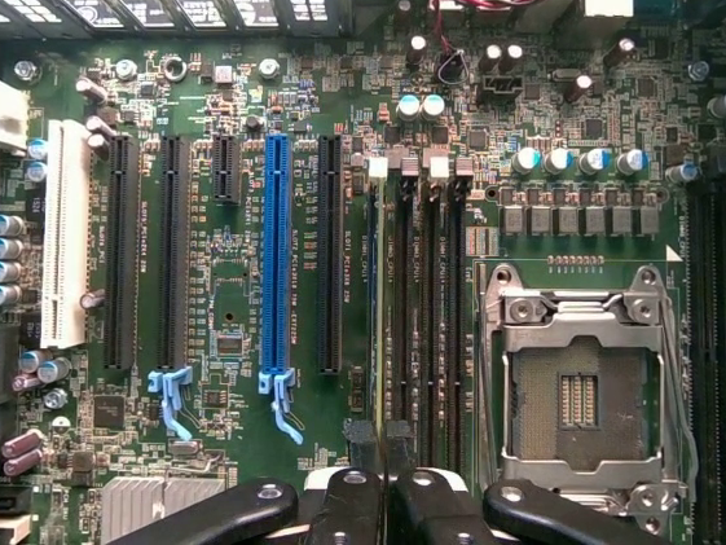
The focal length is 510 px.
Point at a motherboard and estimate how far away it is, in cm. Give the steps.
Pixel: (291, 241)
Edge pixels: (16, 282), (708, 282)
Size in pixels = 708 - 16 = 692 px
Physical size ~ 27.4 cm
Depth = focal length * physical size / size in pixels = 510 * 27.4 / 692 = 20.2 cm
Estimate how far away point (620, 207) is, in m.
0.20
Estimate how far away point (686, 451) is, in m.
0.19
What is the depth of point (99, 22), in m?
0.20
